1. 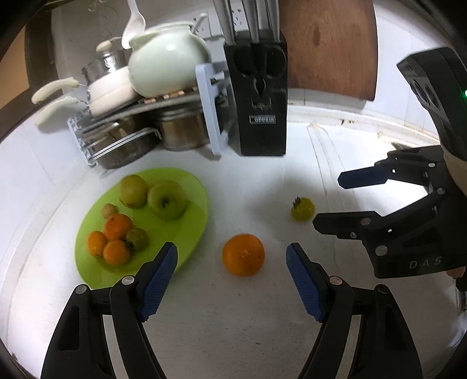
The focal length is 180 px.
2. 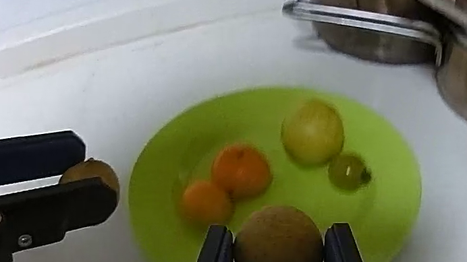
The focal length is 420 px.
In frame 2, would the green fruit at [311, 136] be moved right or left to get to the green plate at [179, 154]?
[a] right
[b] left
[b]
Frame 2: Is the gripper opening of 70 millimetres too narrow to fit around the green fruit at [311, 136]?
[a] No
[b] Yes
[a]
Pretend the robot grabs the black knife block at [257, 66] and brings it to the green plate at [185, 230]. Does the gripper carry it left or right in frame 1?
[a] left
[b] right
[a]
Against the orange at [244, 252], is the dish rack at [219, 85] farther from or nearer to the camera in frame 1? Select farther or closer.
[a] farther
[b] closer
[a]
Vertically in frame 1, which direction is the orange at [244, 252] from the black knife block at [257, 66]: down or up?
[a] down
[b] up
[a]
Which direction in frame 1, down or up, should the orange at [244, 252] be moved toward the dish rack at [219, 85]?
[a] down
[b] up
[b]
